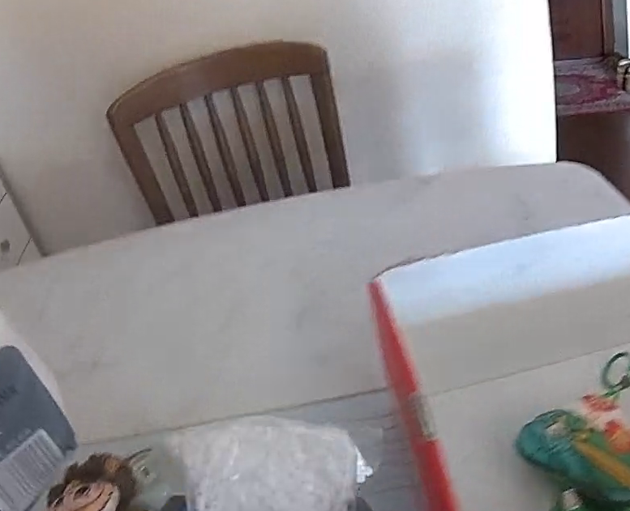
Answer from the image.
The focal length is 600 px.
The green packet at pixel x=583, y=456 and the wooden chair at pixel x=234, y=125 differ in depth, and the closer of them is the green packet.
The vector from the red box at pixel x=417, y=429 to the wooden chair at pixel x=234, y=125 has a length of 1059 mm.
The estimated depth of the white table at pixel x=219, y=302 from the camera is 535 mm.
The camera is separated from the red box at pixel x=417, y=429 by 267 mm.
In this image, the depth of the point at x=436, y=477 is roughly 239 mm.
The camera's distance to the point at x=502, y=53 is greater than its distance to the point at x=345, y=227 by 660 mm.
